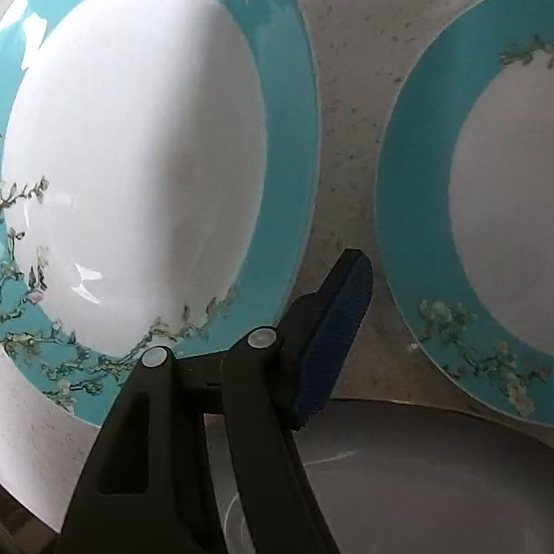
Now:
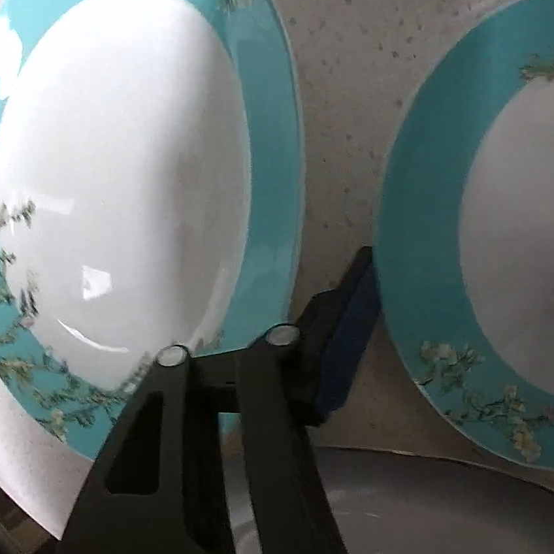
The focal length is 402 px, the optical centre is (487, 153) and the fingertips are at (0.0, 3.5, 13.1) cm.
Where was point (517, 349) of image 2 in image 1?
[508, 310]
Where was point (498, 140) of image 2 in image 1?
[482, 117]
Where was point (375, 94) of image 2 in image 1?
[378, 72]
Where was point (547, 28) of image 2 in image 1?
[524, 17]
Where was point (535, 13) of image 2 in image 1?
[514, 4]
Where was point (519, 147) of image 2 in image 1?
[503, 121]
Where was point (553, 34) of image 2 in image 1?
[529, 23]
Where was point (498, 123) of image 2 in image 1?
[481, 102]
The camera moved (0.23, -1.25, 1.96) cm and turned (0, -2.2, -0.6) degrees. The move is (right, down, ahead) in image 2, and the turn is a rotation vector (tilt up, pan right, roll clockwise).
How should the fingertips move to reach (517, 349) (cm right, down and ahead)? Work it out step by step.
Same point in image 1: (508, 310)
Lens distortion: too large to triangulate
Estimated depth ≈ 14.0 cm
Right of the camera ≈ 1.1 cm
Down from the camera ≈ 7.5 cm
From the fingertips = (right, down, depth) - fingertips = (1.1, 7.5, 14.0) - (0.0, 3.5, 13.1) = (1.1, 4.0, 0.9) cm
Between the fingers? no
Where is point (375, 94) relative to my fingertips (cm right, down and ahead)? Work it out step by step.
Same point in image 1: (378, 72)
Lens distortion: too large to triangulate
Estimated depth ≈ 15.0 cm
Right of the camera ≈ -4.3 cm
Down from the camera ≈ -2.3 cm
From the fingertips = (right, down, depth) - fingertips = (-4.3, -2.3, 15.0) - (0.0, 3.5, 13.1) = (-4.3, -5.8, 1.9) cm
Between the fingers? no
